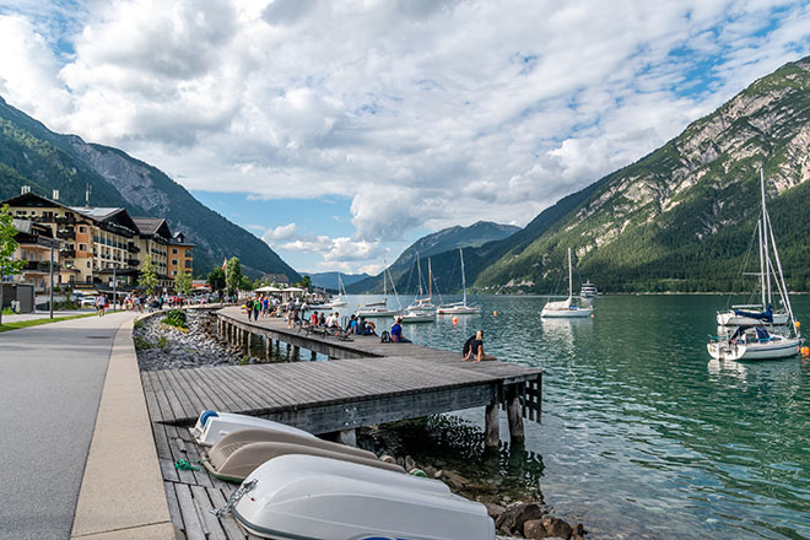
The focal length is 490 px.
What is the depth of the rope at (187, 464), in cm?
656.6
